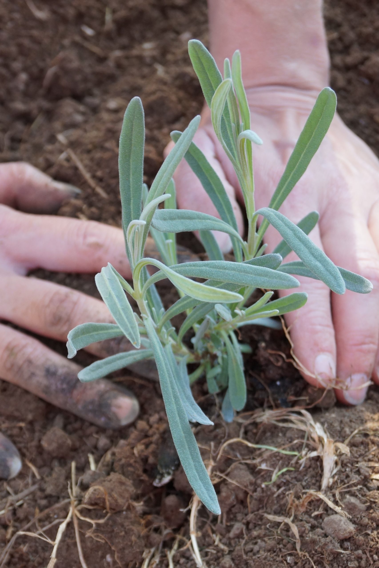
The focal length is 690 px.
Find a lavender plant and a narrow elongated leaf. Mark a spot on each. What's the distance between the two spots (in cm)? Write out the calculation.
Lavender plant: at (221, 275), depth ≈ 24.5 cm
Narrow elongated leaf: at (182, 427), depth ≈ 26.1 cm
Gap in the image plane ≈ 5.9 cm
Depth gap = 26.1 − 24.5 = 1.6 cm
Total distance = √(gap in the image plane² + depth gap²) = √(5.9² + 1.6²) = 6.1 cm
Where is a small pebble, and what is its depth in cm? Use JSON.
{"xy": [338, 527], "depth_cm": 27.6}
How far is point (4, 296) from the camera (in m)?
0.386
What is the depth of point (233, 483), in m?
0.303
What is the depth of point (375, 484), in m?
0.288
